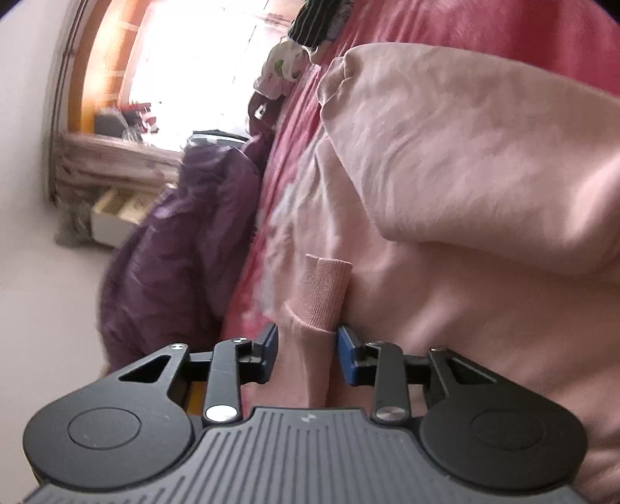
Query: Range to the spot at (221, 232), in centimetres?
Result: 67.1 cm
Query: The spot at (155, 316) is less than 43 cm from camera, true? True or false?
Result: false
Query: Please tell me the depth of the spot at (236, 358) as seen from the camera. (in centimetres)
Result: 8.4 cm
